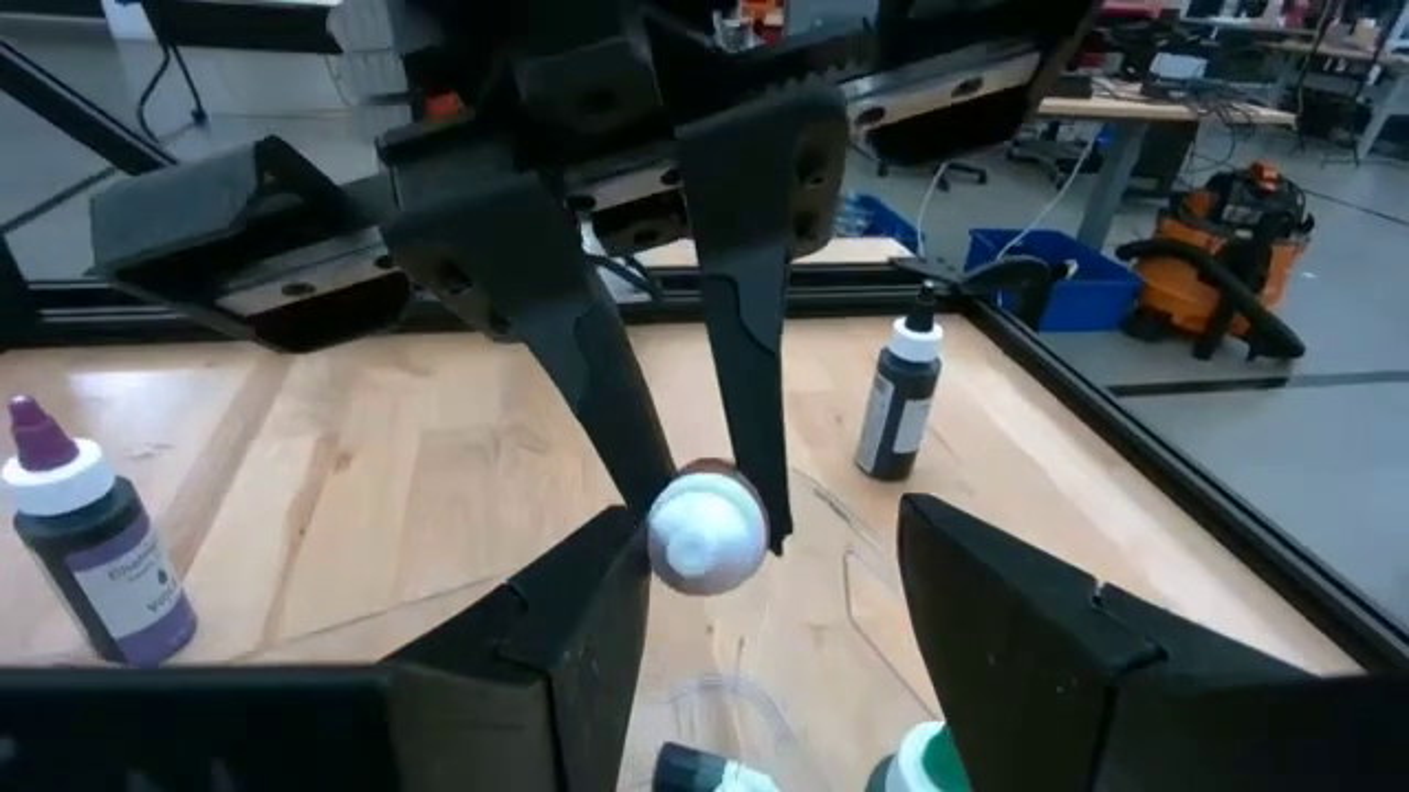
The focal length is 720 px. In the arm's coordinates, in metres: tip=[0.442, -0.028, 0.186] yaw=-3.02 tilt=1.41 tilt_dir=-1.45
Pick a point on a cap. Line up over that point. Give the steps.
Cap: at (705, 531)
Where the gripper would land: (778, 520)
Error right in the image: about -0.011 m
Error up in the image: about -0.005 m
Image right, in the arm's axes = (cos(yaw), sin(yaw)) = (cos(-3.02), sin(-3.02)) = (-0.993, -0.121)
Image up, in the arm's axes = (-sin(yaw), cos(yaw)) = (0.121, -0.993)
Move = error right * image right + error up * image up = -0.011 * (-0.993, -0.121) + (-0.005) * (0.121, -0.993) = (0.010, 0.006) m
Target = tip + move = (0.442, -0.028) + (0.010, 0.006) = (0.452, -0.022) m
Length of the move = sqrt(0.010^2 + 0.006^2) = 0.012 m
Lined up before the move (within 0.02 m)? 0.012 < 0.02, so yes
